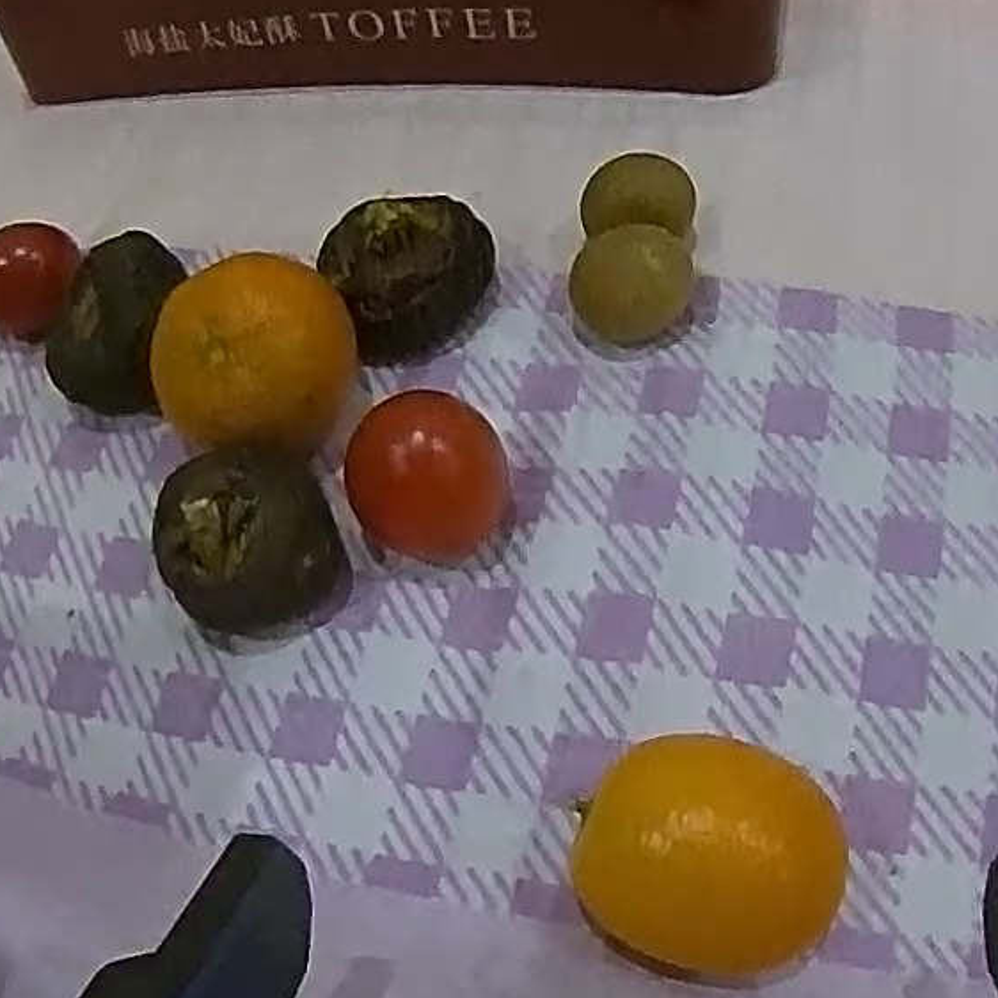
The span of the orange at (712, 856) from edge to edge is 40 mm.
From the lens, the dark wrinkled fruit at (407, 263) is about 216 mm away.
The distance from the orange at (712, 856) to the dark wrinkled fruit at (407, 263) is 134 mm.
